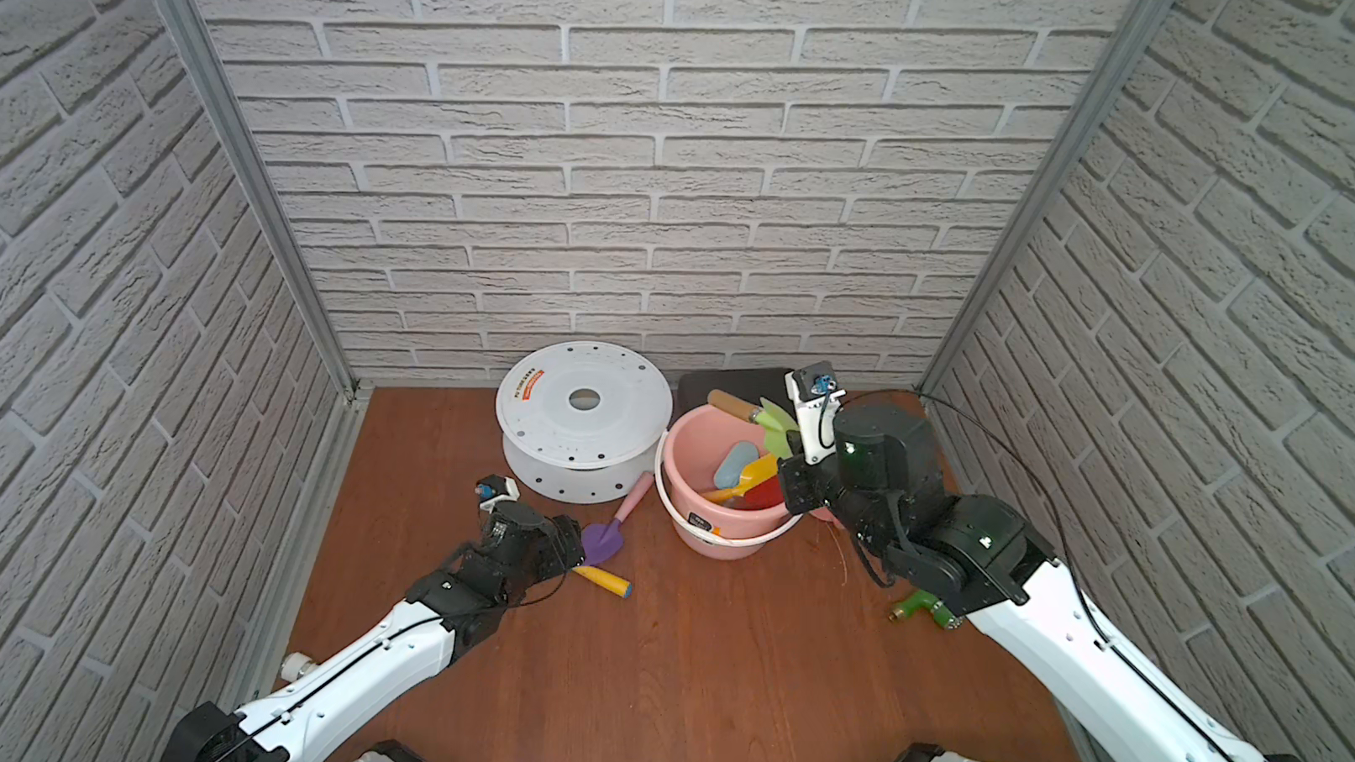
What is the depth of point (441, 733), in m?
0.819
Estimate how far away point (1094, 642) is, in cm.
41.6
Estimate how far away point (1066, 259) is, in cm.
89.8
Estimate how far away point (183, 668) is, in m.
0.799
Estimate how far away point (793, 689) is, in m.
0.856
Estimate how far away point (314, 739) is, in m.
0.444
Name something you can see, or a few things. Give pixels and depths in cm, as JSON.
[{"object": "white cable spool", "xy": [579, 423], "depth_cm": 104.6}]
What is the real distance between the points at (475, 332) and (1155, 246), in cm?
101.8
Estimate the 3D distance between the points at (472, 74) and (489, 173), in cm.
13.8
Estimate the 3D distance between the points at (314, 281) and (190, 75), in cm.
34.3
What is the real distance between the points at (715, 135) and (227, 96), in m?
0.676
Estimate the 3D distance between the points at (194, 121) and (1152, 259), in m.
1.237
